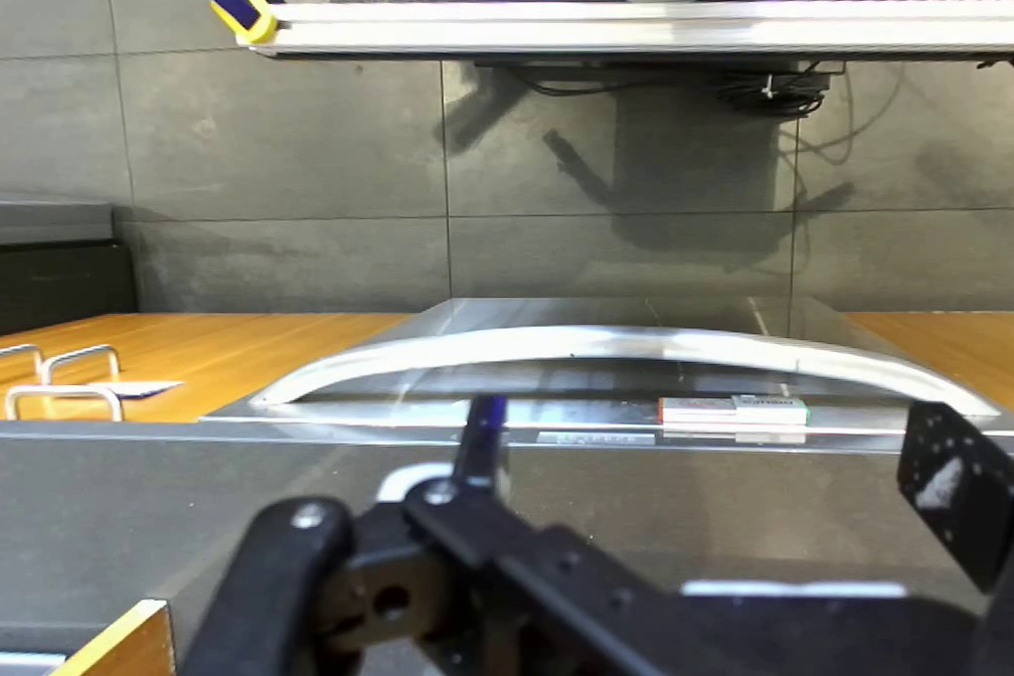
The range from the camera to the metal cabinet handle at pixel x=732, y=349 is 54 cm.
